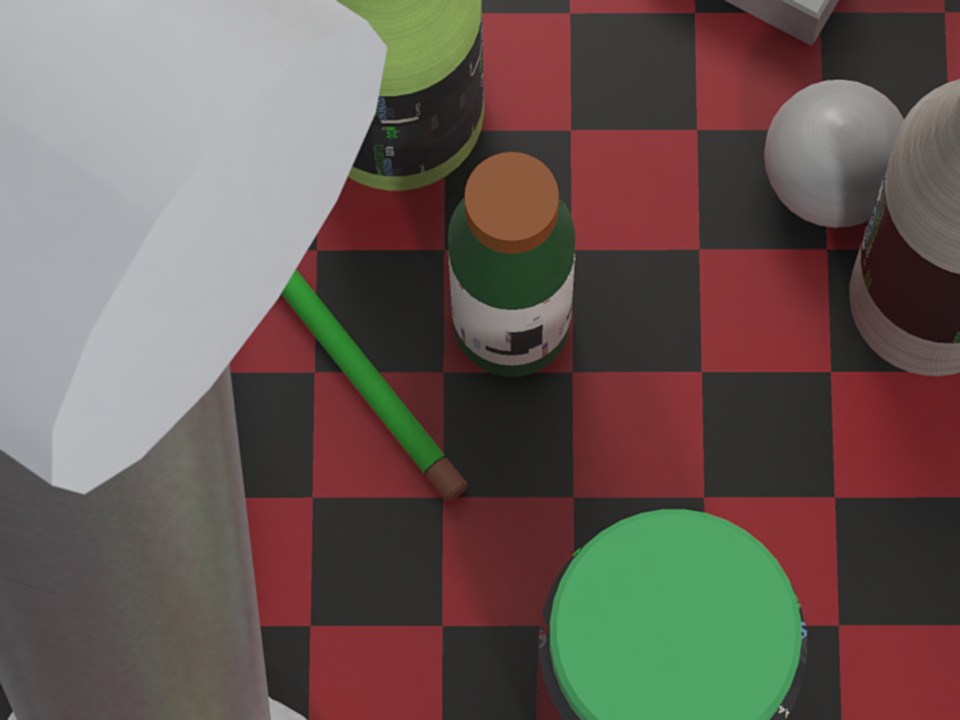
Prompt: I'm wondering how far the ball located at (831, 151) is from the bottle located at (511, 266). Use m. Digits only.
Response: 0.141

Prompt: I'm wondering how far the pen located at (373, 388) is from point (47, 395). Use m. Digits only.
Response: 0.681

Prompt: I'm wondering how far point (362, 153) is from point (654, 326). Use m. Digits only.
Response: 0.122

